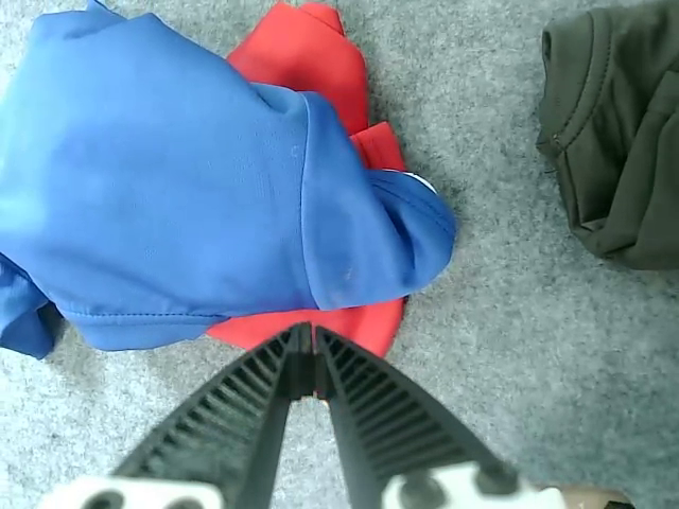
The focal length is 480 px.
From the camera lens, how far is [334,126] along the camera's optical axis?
0.658 ft

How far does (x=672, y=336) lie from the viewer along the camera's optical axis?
230 millimetres

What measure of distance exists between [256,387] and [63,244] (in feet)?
0.530

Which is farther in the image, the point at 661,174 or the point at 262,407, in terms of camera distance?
the point at 661,174

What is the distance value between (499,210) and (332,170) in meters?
0.101

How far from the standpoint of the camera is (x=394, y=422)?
9.2 cm

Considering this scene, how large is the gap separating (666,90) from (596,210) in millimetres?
58

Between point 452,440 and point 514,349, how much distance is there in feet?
0.584

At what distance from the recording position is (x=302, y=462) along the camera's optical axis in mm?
279

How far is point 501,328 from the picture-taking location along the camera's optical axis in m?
0.250

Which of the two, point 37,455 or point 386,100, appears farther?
point 37,455

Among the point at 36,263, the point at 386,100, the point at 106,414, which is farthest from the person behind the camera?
the point at 106,414

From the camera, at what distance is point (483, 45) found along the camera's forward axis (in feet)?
0.826

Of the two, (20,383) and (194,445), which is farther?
(20,383)

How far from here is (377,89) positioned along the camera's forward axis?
26.6 centimetres

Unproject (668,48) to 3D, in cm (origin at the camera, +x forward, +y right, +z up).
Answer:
(21.0, 14.6, 9.1)

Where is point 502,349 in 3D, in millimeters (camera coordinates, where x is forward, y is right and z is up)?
(250, 86, -49)

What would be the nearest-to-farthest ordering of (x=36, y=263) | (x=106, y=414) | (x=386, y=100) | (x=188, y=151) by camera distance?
(x=188, y=151)
(x=36, y=263)
(x=386, y=100)
(x=106, y=414)

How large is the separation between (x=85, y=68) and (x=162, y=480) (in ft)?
0.658

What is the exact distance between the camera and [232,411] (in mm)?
95

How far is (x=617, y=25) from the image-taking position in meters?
0.210

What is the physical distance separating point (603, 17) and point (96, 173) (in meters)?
0.235

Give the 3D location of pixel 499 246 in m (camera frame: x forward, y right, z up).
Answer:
(0.250, 0.084, 0.005)
